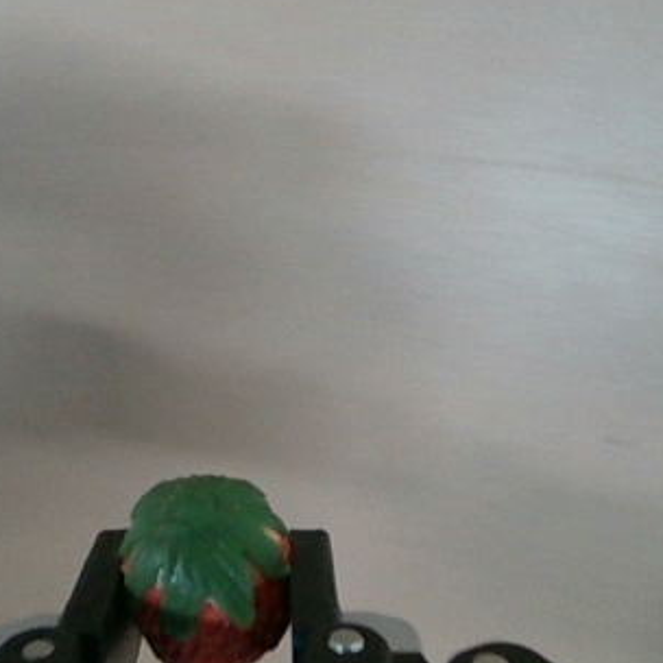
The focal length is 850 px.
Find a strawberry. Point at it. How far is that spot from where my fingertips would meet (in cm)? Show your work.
Where the fingertips would meet: at (213, 579), depth ~ 16.4 cm
Strawberry: at (203, 552), depth ~ 13.2 cm
Ahead = object depth - fingertip depth = 13.2 - 16.4 = -3.2 cm
Right of the fingertips ~ 0.1 cm
Down from the fingertips ~ -1.6 cm
Total distance = sqrt(ahead**2 + right**2 + down**2) = sqrt((-3.2)**2 + 0.1**2 + (-1.6)**2) = 3.6 cm
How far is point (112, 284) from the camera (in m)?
0.245
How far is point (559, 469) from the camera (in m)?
0.247
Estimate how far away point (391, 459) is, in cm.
24.8
